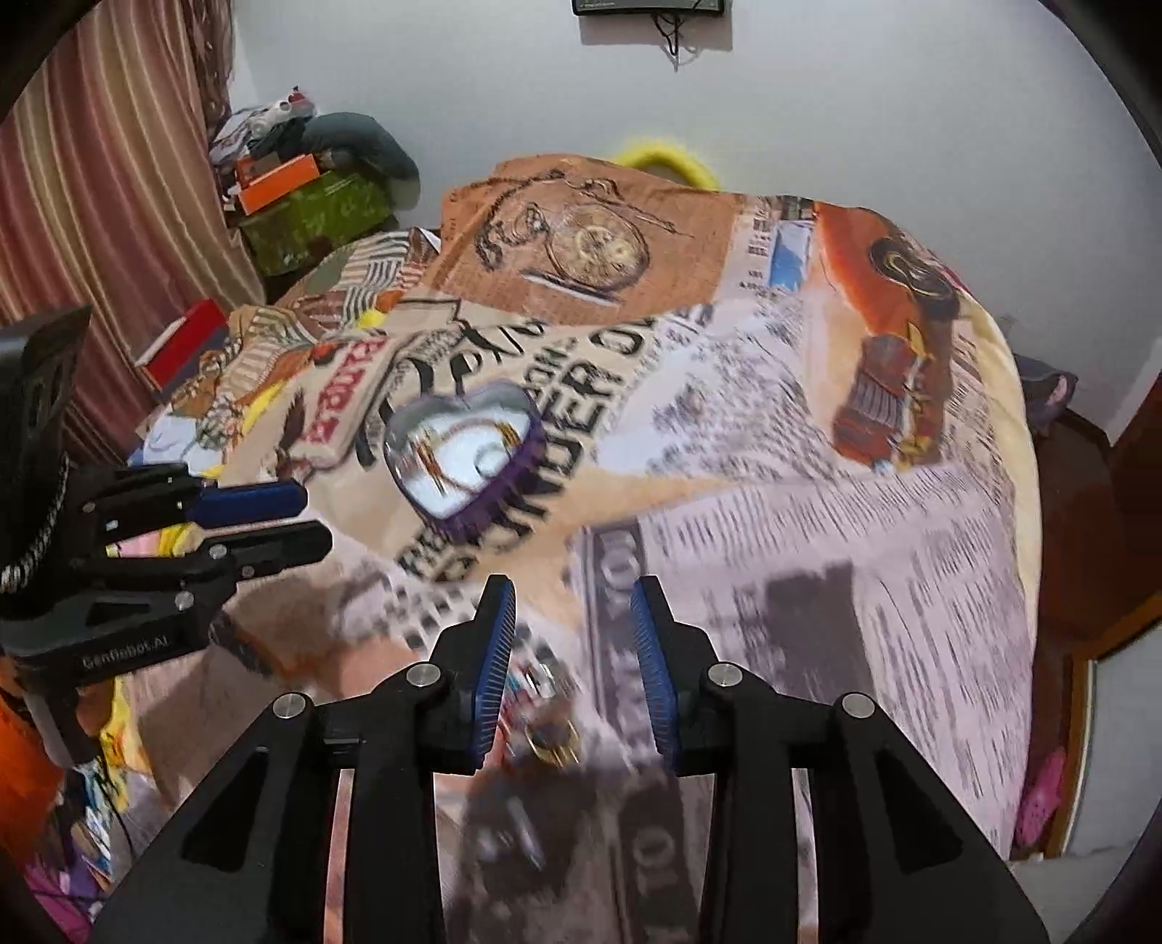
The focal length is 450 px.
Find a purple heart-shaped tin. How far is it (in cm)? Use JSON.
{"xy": [457, 454], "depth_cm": 27.4}
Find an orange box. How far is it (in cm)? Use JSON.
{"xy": [296, 171], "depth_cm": 98.5}
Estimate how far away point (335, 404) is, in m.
0.323
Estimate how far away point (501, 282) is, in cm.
49.4
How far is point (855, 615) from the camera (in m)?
0.190
